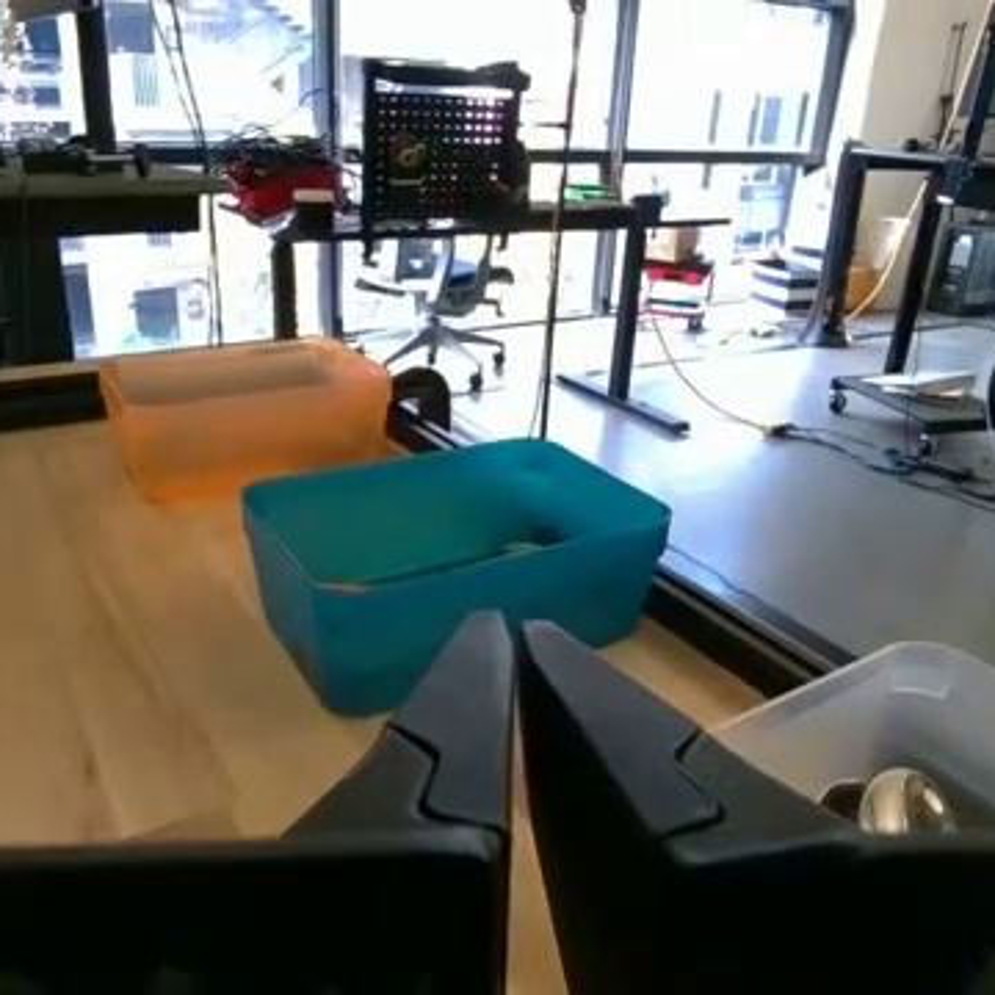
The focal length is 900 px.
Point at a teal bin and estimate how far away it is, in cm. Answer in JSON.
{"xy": [421, 540], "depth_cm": 49.8}
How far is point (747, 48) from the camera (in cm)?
444.3
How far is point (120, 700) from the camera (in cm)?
39.0
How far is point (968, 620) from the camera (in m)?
2.138
